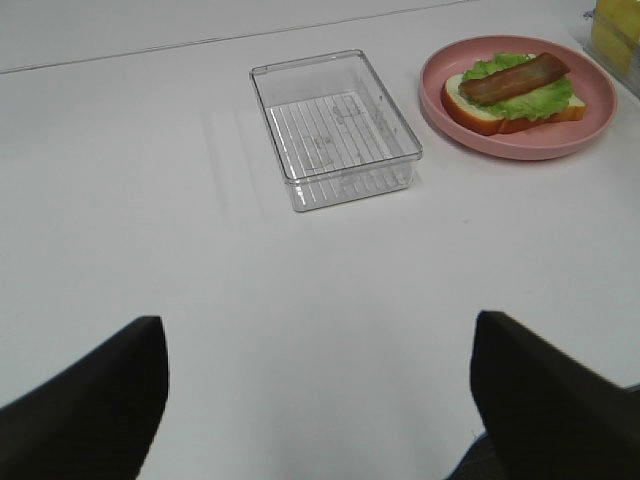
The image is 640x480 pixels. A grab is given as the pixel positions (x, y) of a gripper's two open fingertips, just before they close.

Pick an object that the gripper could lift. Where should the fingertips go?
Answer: [[251, 151], [291, 140]]

